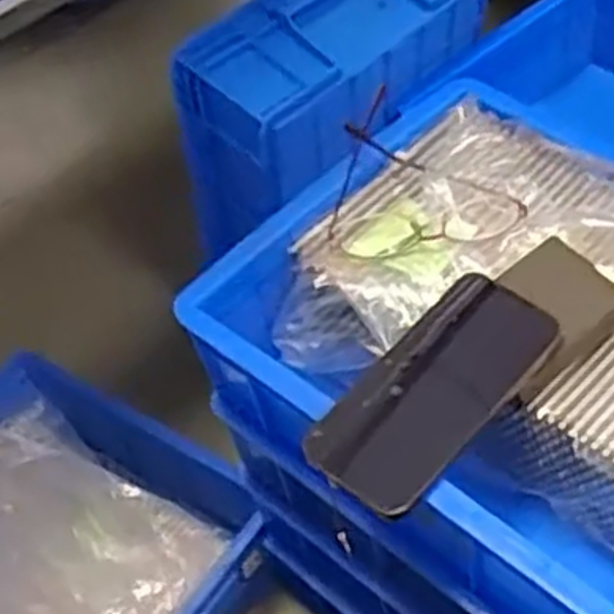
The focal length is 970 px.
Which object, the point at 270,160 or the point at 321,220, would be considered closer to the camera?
the point at 321,220

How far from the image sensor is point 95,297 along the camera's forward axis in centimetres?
131.6

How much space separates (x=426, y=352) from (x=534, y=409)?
75 millimetres

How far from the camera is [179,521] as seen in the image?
2.863 ft

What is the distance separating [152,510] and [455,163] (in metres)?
0.409

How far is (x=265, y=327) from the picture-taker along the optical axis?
0.681 metres

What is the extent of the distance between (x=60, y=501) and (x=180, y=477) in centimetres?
10.9

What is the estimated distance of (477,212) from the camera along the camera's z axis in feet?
2.209

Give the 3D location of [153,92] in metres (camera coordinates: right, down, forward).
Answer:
(-0.222, -0.315, 1.526)

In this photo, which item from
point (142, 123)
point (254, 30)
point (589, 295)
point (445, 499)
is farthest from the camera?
point (142, 123)

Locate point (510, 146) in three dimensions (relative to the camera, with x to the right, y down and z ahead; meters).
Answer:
(0.149, -0.117, 0.713)

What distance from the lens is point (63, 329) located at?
1.331m

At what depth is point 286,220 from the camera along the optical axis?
0.688 metres

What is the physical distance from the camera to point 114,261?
4.276 feet

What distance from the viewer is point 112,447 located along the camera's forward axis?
94.6 centimetres

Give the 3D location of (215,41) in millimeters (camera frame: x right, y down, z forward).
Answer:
(-71, -213, 830)

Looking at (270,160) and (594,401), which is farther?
(270,160)

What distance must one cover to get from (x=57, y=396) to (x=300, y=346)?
0.368 m

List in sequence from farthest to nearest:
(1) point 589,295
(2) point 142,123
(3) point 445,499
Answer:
1. (2) point 142,123
2. (1) point 589,295
3. (3) point 445,499

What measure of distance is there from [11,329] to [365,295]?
821 millimetres

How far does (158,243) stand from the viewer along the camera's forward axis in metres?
1.282

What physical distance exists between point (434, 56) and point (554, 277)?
0.404 meters

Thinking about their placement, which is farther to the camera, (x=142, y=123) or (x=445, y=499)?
(x=142, y=123)
